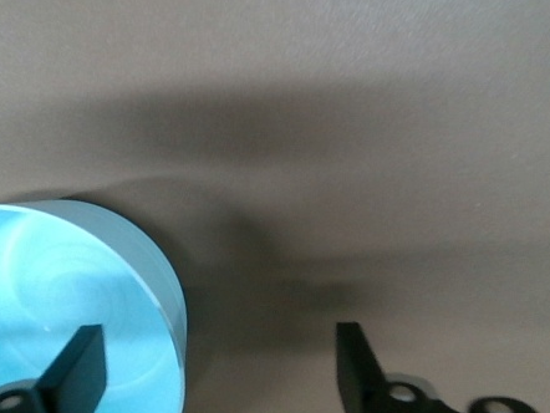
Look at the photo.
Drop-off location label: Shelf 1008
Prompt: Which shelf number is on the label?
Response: The label gives shelf number 1008.

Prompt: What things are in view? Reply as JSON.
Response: ["light blue round container", "black gripper fingers", "grey-beige surface"]

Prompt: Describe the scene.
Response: A light blue, round, open container sits at the lower left on a plain grey-beige surface, partly cut off by the photo's edge. Two black gripper fingers reach in from the bottom, one of them in front of the container. Soft dark shadows spread across the surface.

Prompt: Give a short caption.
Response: Blue container beside a black gripper

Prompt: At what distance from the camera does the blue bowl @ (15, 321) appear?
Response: 218 mm from the camera.

